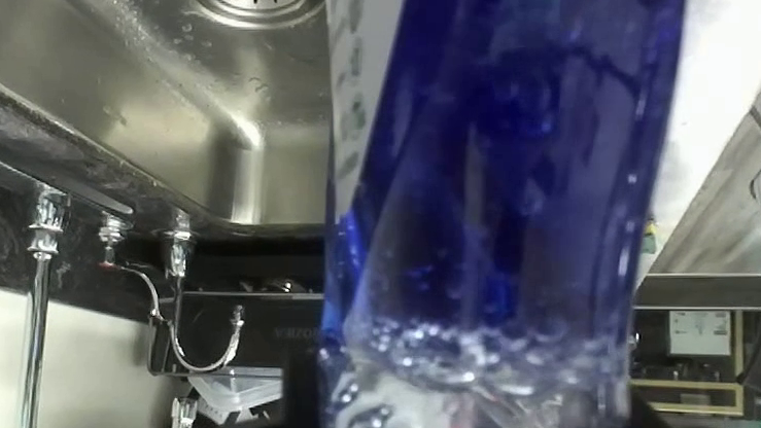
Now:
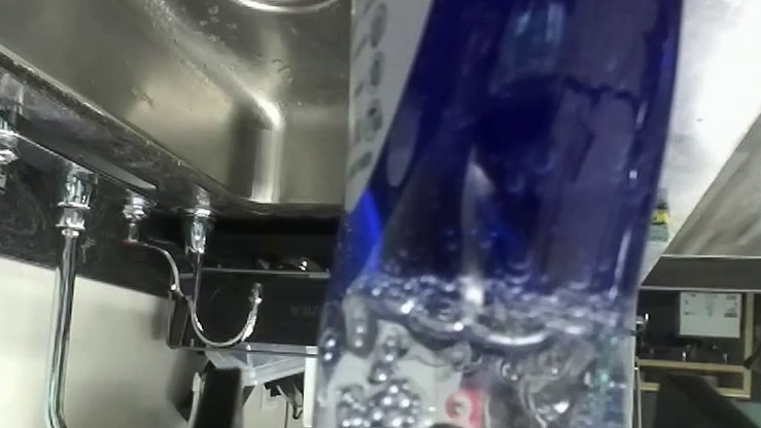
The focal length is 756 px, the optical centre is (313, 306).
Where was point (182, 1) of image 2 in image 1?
[155, 19]
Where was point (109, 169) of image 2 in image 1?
[83, 191]
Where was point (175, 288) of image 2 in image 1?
[155, 313]
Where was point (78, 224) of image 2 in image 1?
[51, 247]
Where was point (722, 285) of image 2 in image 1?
[710, 303]
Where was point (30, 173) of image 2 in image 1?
[1, 196]
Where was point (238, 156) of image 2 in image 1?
[217, 177]
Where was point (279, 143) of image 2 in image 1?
[259, 163]
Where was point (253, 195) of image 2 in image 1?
[234, 217]
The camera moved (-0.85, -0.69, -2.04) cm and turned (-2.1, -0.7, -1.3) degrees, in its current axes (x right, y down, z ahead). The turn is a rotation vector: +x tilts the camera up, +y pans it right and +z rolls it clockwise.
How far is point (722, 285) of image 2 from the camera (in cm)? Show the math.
Same point in image 1: (710, 303)
Lens distortion: small
Corrected for the turn = (710, 303) rotated by (2.1, 0.7, 1.3) degrees = (722, 284)
Disparity in y = 284 - 285 = -1 px, too small to triangulate
Depth by eye ~ 507.3 cm
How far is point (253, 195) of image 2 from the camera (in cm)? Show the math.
Same point in image 1: (234, 217)
Lens distortion: small
Corrected for the turn = (234, 217) rotated by (2.1, 0.7, 1.3) degrees = (245, 187)
Disparity in x = 245 - 253 = -8 px, too small to triangulate
Depth by eye ~ 88.8 cm
